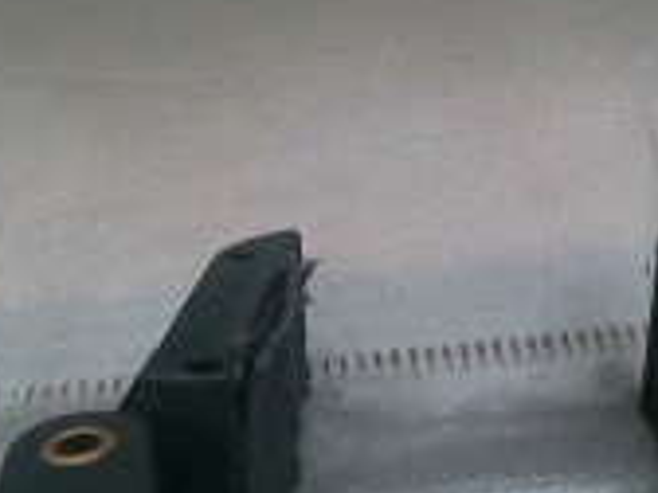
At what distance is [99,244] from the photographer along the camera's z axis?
4.91 inches

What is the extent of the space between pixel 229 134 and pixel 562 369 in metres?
0.063

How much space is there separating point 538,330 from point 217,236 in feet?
0.154

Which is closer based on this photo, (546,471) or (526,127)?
(546,471)

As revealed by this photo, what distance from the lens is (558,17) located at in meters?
0.143

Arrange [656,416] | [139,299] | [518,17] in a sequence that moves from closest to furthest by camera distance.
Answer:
[656,416] → [139,299] → [518,17]

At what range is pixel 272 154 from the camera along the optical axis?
13.1 cm

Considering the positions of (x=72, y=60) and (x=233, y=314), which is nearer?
(x=233, y=314)

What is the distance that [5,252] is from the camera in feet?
0.411

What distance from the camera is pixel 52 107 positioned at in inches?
5.48

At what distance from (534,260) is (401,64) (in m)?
0.041

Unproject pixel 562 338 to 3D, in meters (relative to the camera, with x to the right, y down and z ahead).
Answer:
(0.029, 0.012, 0.104)

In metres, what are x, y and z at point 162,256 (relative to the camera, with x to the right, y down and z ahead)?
(-0.023, 0.001, 0.122)

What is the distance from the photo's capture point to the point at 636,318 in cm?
10.1

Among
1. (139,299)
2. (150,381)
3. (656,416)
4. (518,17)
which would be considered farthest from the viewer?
(518,17)

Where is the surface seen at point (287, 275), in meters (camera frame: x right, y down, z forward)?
(-0.004, 0.003, 0.087)

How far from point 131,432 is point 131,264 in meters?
0.058

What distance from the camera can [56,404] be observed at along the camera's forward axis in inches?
3.93

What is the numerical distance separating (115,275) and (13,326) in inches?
0.59

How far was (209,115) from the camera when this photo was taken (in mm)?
136

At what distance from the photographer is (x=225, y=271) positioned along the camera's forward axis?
8.6cm

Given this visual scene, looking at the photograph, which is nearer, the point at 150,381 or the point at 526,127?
the point at 150,381
